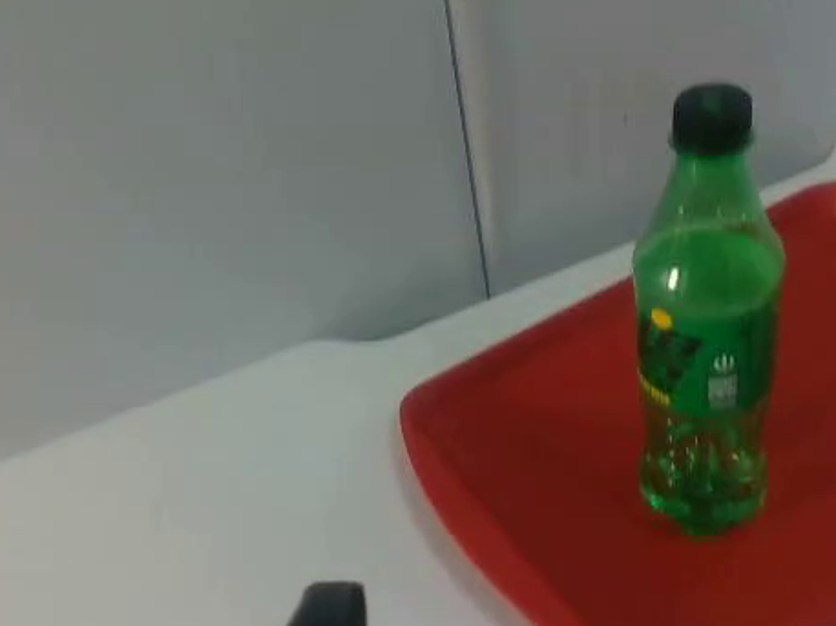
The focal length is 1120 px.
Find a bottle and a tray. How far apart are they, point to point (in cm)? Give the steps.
Bottle: pixel (707, 261), depth ~ 45.6 cm
Tray: pixel (524, 435), depth ~ 63.6 cm
Offset across the image ~ 10.0 cm
Depth offset = 63.6 - 45.6 = 18.0 cm
Distance = sqrt(offset across the image**2 + depth offset**2) = sqrt(10.0**2 + 18.0**2) = 20.6 cm
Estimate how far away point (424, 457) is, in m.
0.616
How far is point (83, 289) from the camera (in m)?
0.644
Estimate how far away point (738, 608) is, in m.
0.534
